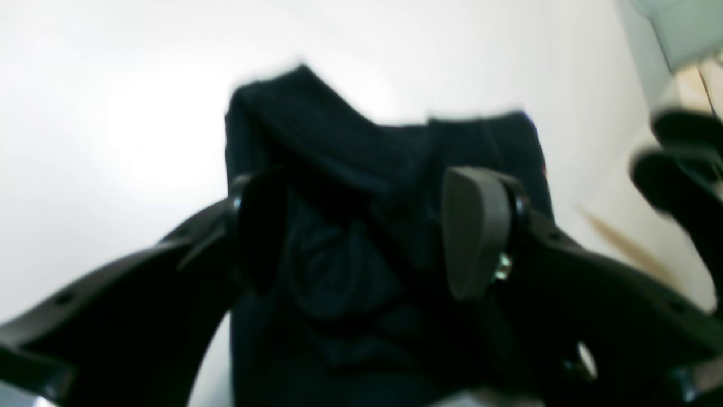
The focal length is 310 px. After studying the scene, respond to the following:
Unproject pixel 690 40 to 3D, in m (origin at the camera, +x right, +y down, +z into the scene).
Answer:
(0.492, -0.253, 0.455)

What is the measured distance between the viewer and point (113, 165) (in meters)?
0.169

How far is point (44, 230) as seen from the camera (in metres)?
0.153

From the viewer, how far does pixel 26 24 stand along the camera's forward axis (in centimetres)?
16.5

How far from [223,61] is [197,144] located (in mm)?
60

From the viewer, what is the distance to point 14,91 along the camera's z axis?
0.519 ft

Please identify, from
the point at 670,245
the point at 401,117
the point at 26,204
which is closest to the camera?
the point at 26,204

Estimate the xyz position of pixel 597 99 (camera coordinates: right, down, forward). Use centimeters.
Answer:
(27.7, -12.9, 36.7)

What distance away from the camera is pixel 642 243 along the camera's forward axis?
1.139ft

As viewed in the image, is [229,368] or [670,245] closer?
[229,368]

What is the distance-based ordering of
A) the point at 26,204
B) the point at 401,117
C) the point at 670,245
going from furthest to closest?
the point at 670,245, the point at 401,117, the point at 26,204

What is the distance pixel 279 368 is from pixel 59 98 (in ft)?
0.621

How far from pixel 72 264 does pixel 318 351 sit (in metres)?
0.134

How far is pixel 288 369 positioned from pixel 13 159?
7.01 inches

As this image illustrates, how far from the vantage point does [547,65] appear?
1.114 feet

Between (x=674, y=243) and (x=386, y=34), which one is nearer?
(x=386, y=34)

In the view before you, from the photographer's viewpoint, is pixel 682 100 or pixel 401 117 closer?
pixel 401 117

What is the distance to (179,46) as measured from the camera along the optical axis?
0.193 meters

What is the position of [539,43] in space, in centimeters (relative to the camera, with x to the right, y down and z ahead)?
(19.2, -18.3, 34.1)

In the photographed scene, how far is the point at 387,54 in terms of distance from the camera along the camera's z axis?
0.837 feet

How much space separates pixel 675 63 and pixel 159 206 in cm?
69.2

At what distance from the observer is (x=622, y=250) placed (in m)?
0.330

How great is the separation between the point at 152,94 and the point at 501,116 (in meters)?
0.279
